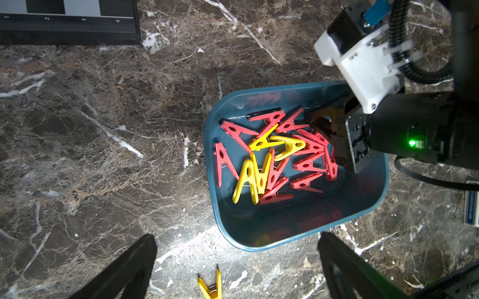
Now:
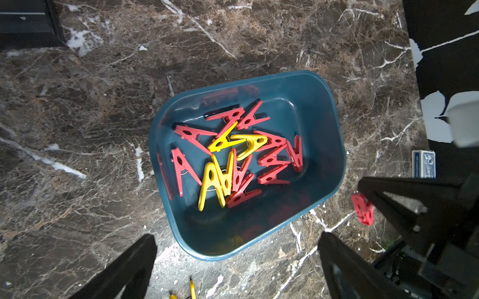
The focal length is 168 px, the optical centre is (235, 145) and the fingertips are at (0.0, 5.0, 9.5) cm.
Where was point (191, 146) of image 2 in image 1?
[234, 142]
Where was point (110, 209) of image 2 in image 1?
[158, 188]
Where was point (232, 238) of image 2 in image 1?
[260, 235]
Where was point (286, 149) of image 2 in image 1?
[323, 157]
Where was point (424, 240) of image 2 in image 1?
out of view
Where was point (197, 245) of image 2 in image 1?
[232, 233]
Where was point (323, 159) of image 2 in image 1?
[361, 173]
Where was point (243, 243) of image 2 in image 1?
[270, 243]
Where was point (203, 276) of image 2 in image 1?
[229, 267]
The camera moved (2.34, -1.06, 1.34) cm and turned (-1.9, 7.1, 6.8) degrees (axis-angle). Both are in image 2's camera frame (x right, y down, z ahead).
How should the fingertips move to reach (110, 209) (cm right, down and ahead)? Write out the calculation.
Match in image 1: (158, 188)
Lens distortion: small
Without the rotation = (158, 188) rotated by (1.9, -7.1, -6.8) degrees = (138, 195)
Shift in x = 138 - 110 = 28 px
Pixels from centre = 138 - 235 = -97 px
Depth = (focal length * move right - pixels from centre * move ahead) / shift = (168 * 2.34 - (-97) * 1.34) / 28 = (393.12 - (-129.98)) / 28 = 523.1 / 28 = 18.7 cm
Right of the camera ≈ -13.8 cm
Down from the camera ≈ 6.7 cm
From the fingertips = (right, down, depth) - fingertips = (-13.8, 6.7, 18.7) - (0.0, 5.0, 9.5) = (-13.8, 1.7, 9.2) cm
Is that point where the fingertips would close? no
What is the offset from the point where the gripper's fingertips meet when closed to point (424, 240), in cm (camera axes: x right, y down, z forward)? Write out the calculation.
Match in image 1: out of view, so can't triangulate
Depth by eye ≈ 15.4 cm
Right of the camera ≈ 17.4 cm
Down from the camera ≈ 8.2 cm
From the fingertips = (right, down, depth) - fingertips = (17.4, 8.2, 15.4) - (0.0, 5.0, 9.5) = (17.4, 3.2, 5.9) cm
Is that point where the fingertips would close? no
